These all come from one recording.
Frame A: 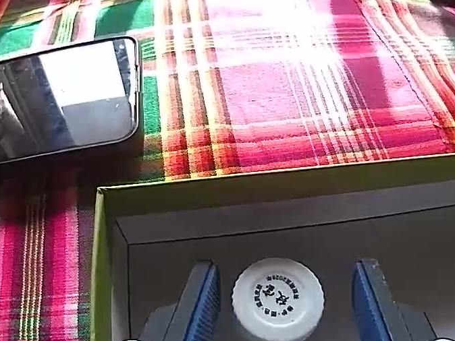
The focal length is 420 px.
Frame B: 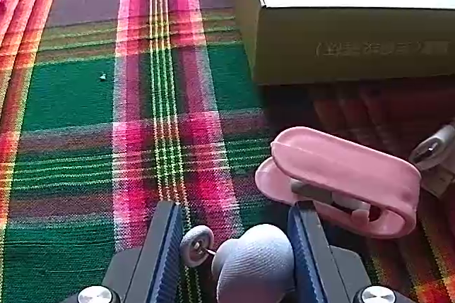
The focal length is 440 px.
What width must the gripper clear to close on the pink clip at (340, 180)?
2.4cm.
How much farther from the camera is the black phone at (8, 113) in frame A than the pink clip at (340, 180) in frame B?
4.2cm.
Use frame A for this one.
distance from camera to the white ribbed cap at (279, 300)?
11.6cm.
